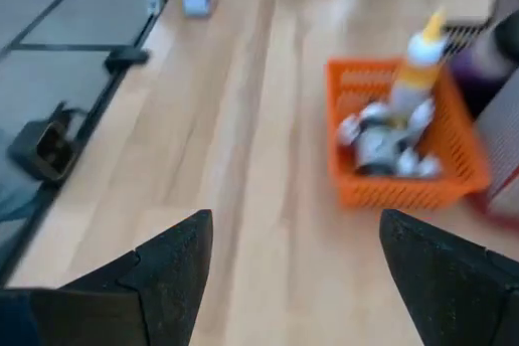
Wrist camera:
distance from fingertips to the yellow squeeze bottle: 232mm
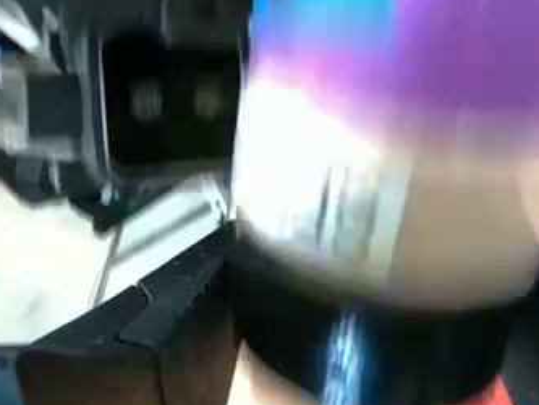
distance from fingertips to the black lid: 39mm
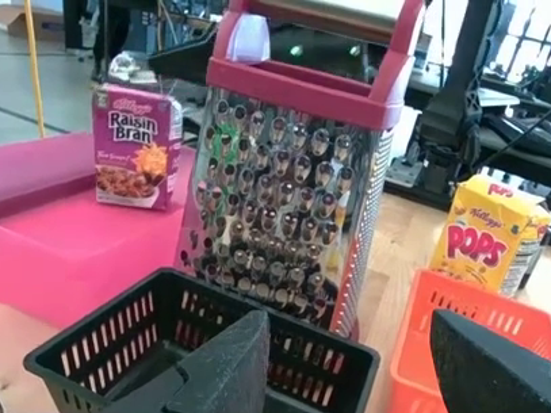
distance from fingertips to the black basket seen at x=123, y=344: 203mm
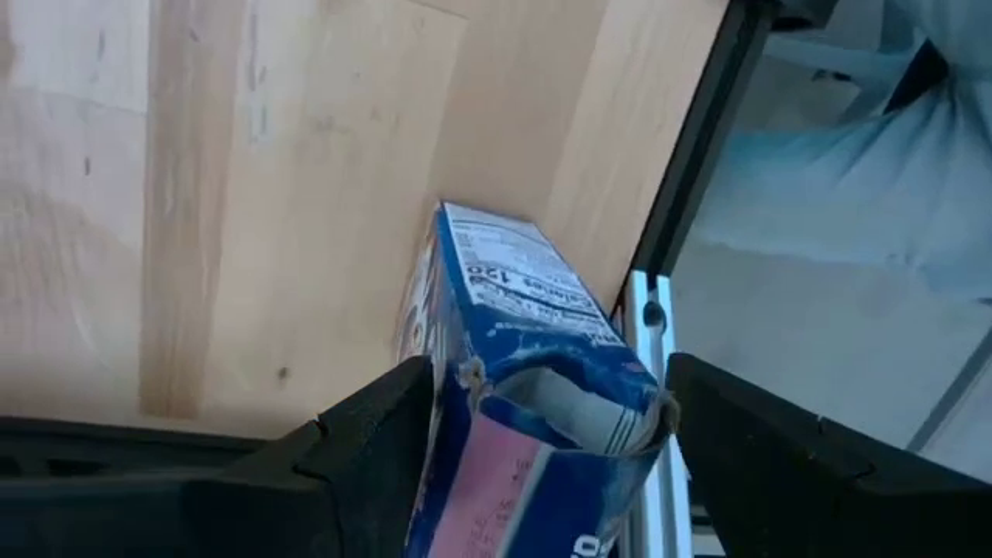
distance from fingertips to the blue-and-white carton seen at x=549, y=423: 29mm
